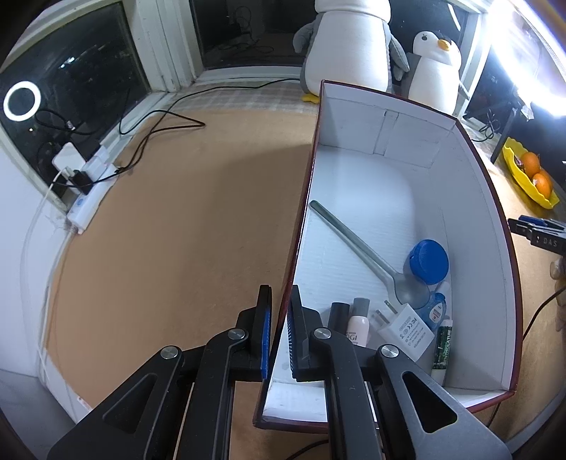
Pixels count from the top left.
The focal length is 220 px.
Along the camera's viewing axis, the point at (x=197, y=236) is 0.231 meters out.
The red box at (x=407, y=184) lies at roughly 0.254 meters from the camera.
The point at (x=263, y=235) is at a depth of 0.228 meters.
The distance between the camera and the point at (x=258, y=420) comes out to 0.076 meters.
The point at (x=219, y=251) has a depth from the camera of 0.221 meters.
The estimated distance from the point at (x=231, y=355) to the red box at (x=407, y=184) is 0.289 meters.
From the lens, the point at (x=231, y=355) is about 0.070 meters away.
